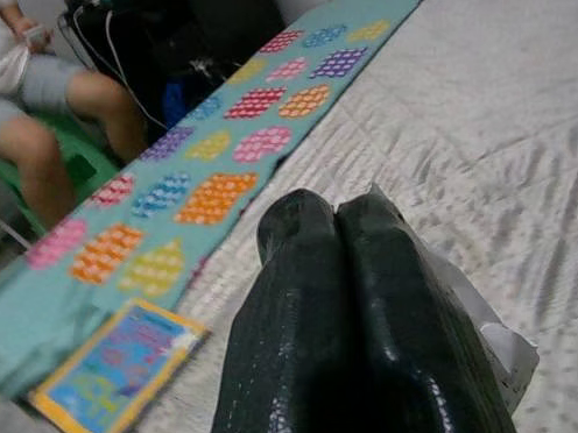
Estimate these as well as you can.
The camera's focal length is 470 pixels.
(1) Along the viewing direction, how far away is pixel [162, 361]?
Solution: Roughly 62.5 centimetres from the viewpoint.
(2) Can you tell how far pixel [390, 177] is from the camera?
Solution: Somewhere near 73.6 centimetres.
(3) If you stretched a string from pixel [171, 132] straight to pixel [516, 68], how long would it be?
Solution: My estimate is 80.7 centimetres.
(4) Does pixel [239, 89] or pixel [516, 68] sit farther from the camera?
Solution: Pixel [239, 89], it's more distant.
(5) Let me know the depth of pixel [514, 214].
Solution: Close to 58.4 centimetres.
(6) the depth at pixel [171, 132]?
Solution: Maybe 121.3 centimetres.
